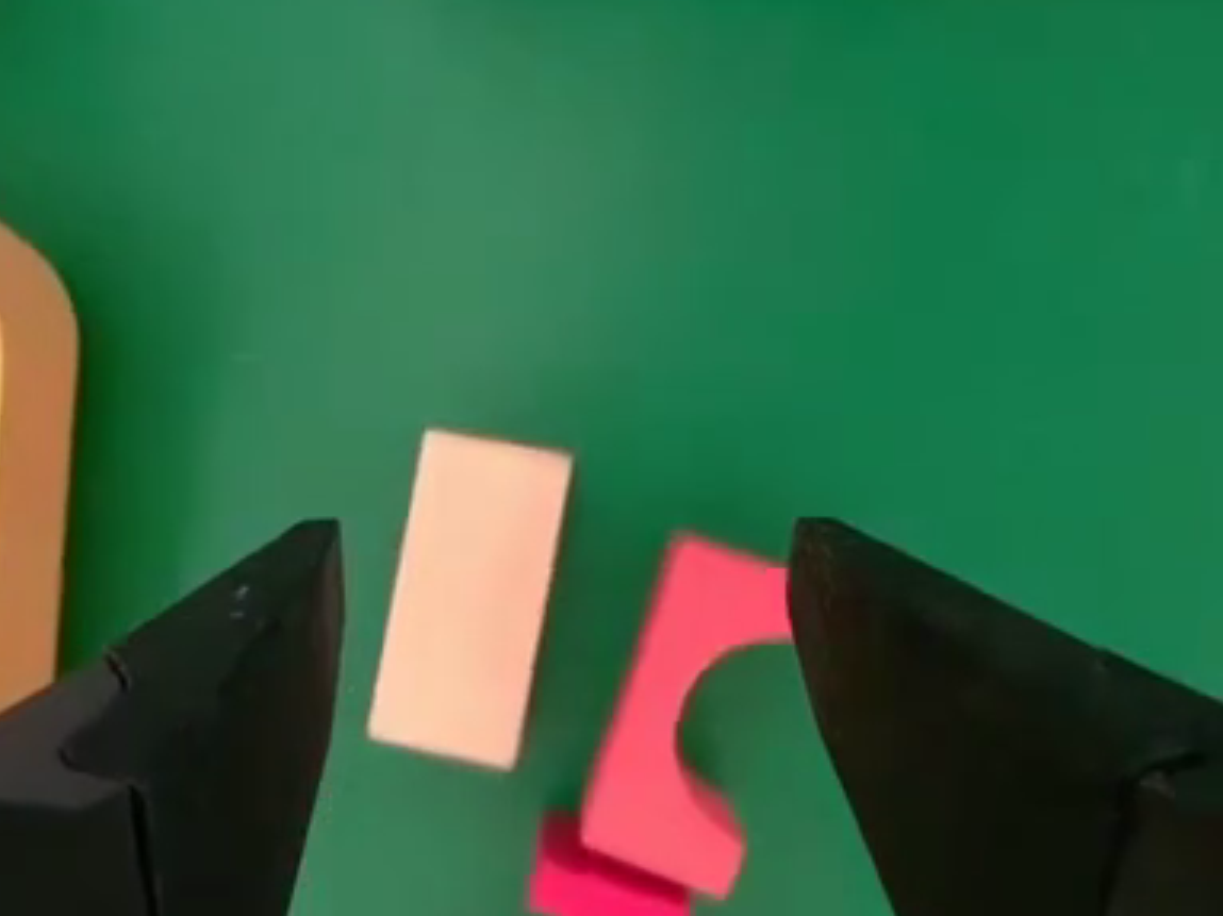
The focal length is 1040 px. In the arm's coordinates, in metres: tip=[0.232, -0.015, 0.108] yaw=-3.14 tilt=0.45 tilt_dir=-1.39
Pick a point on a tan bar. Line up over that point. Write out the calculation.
Tan bar: at (470, 595)
Spot straight below the gripper: (587, 524)
Gap right in the picture ~ -0.024 m
Gap up in the picture ~ -0.014 m
Picture right, in the arm's axes = (cos(yaw), sin(yaw)) = (cos(-3.14), sin(-3.14)) = (-1.000, -0.002)
Picture up, in the arm's axes = (-sin(yaw), cos(yaw)) = (0.002, -1.000)
Move = gap right * picture right + gap up * picture up = -0.024 * (-1.000, -0.002) + (-0.014) * (0.002, -1.000) = (0.024, 0.014) m
Target = tip + move = (0.232, -0.015) + (0.024, 0.014) = (0.256, -0.001) m
Length of the move = sqrt(0.024**2 + 0.014**2) = 0.028 m
Lined up before the move (within 0.02 m)? 0.028 >= 0.02, so no
